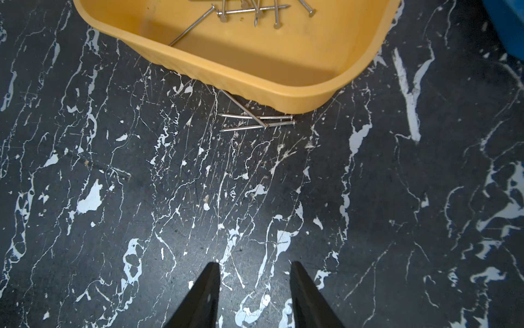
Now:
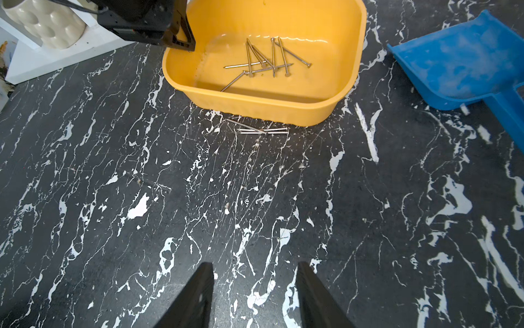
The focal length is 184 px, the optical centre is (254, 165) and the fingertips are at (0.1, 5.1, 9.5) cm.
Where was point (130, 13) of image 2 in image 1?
out of view
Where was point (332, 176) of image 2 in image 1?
[352, 161]
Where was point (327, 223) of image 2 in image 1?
[341, 225]
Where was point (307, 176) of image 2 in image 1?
[317, 160]
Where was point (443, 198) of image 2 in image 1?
[506, 194]
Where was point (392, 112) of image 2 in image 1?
[448, 64]
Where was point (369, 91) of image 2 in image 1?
[418, 28]
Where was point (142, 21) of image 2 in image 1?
out of view
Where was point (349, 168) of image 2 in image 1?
[376, 150]
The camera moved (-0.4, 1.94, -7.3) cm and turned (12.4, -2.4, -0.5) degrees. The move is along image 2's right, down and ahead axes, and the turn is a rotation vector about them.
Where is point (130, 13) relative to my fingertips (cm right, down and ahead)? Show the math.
Same point in image 1: out of view, so can't triangulate
Depth ≈ 20.0 cm
Right of the camera ≈ -13.6 cm
Down from the camera ≈ -15.5 cm
Offset = (right, down, depth) − fingertips = (-13.6, -15.5, 20.0) − (0.1, 5.1, 9.5) = (-13.7, -20.6, 10.5) cm
If I closed now, would that point be between the fingertips? no
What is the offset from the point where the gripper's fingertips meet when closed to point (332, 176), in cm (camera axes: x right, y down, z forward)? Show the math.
Same point in image 1: (352, 161)
Lens distortion: small
Without the rotation = (352, 161) rotated by (-12.4, 2.4, 0.5) degrees = (364, 203)
Disparity in x = 364 − 332 = 32 px
Pixels from centre = 364 − 254 = 110 px
Depth = (focal length × move right − pixels from centre × move ahead) / disparity = (184 × (-0.4) − 110 × (-7.3)) / 32 = (-73.6 − (-803)) / 32 = 729.4 / 32 = 22.8 cm
Right of the camera = (x − centre x) × depth / focal length = (332 − 254) × 22.8 / 184 = 9.7 cm
Down from the camera = (y − centre y) × depth / focal length = (176 − 165) × 22.8 / 184 = 1.4 cm
Offset = (right, down, depth) − fingertips = (9.7, 1.4, 22.8) − (0.1, 5.1, 9.5) = (9.6, -3.7, 13.3) cm
If I closed now, would that point be between the fingertips? no
